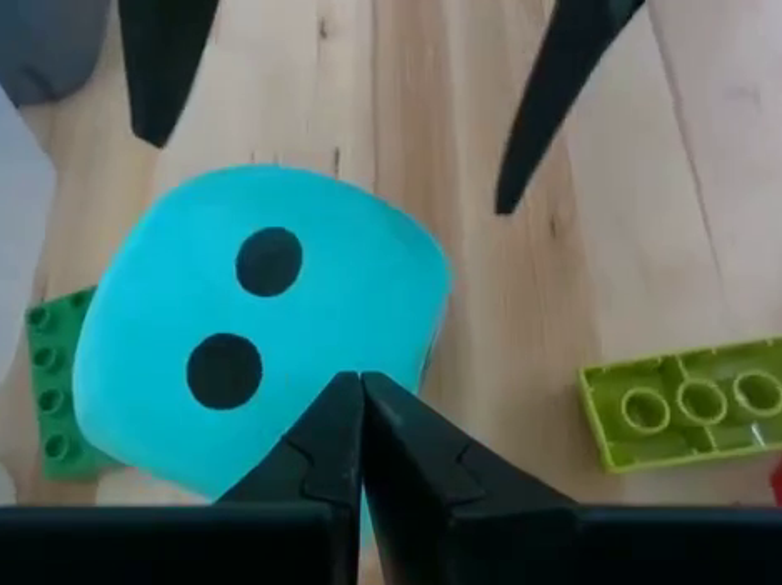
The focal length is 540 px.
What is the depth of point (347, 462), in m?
0.068
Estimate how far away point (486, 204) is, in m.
0.212
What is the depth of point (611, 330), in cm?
18.8
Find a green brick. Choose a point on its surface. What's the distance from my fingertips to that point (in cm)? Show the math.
Where the fingertips would meet: pixel (365, 399), depth ≈ 11.0 cm
Green brick: pixel (729, 400), depth ≈ 15.6 cm
Ahead = object depth - fingertip depth = 15.6 - 11.0 = 4.6 cm
Right of the fingertips ≈ 11.1 cm
Down from the fingertips ≈ 0.9 cm
Distance = √(ahead² + right² + down²) = √(4.6² + 11.1² + 0.9²) = 12.0 cm
